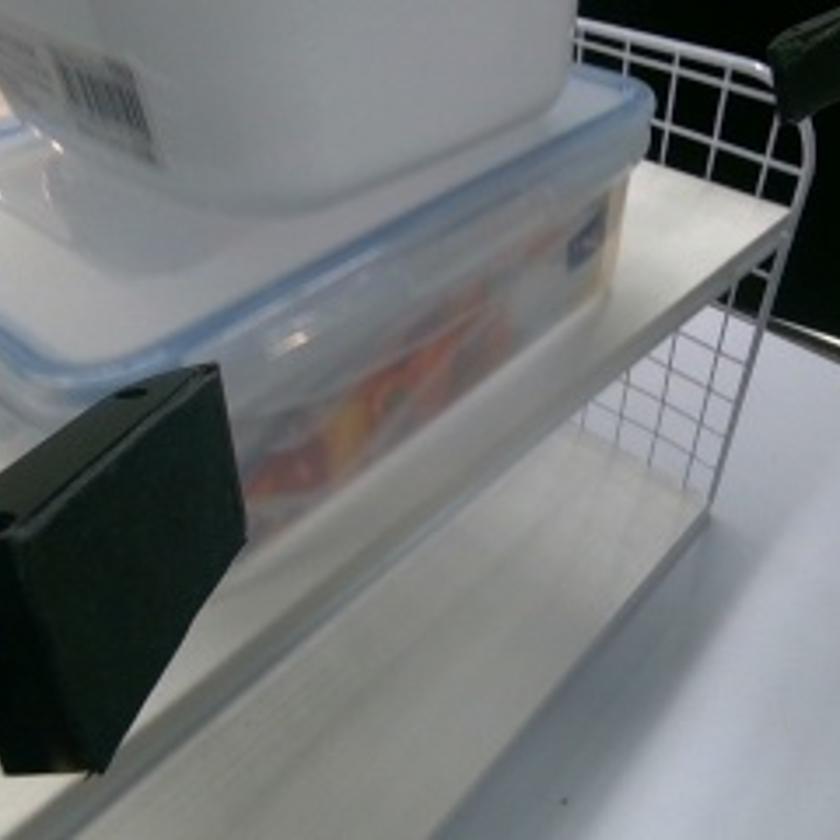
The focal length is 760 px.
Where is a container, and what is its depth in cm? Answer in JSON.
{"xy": [260, 103], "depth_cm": 13.5}
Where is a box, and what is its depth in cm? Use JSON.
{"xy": [43, 285], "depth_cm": 14.5}
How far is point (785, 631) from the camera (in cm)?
40.3
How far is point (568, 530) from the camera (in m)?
0.428
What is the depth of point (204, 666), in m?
0.159
